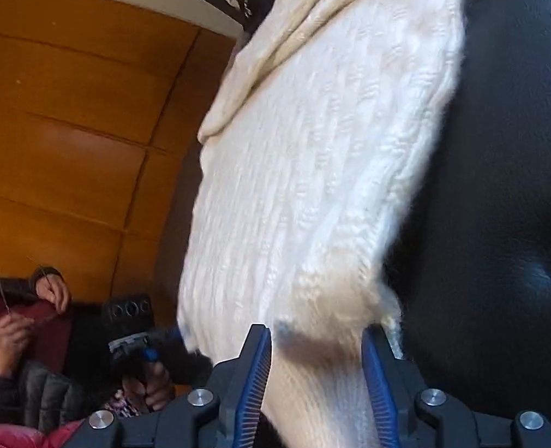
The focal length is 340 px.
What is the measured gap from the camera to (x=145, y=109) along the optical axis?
56.58 inches

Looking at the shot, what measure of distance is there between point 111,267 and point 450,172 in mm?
1405

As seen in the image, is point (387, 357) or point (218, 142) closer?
point (387, 357)

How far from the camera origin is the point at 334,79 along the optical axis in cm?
21.7

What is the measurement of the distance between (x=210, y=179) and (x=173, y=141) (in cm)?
114.5

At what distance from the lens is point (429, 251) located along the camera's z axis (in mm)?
123

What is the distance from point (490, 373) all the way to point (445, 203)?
0.067 metres

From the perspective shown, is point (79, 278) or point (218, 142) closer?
point (218, 142)

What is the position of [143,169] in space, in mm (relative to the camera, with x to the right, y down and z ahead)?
(-589, -242, 1402)

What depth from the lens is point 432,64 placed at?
132 mm

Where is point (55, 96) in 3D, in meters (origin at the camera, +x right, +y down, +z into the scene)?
(-1.037, -0.595, 1.237)

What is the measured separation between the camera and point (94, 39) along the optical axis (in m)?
1.342

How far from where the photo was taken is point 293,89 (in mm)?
283

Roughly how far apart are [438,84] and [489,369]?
4.71 inches

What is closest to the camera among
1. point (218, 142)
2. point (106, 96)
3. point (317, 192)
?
point (317, 192)

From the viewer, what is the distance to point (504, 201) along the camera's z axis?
0.095 meters

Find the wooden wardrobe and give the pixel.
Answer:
(22,106)

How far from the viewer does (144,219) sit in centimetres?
137.8
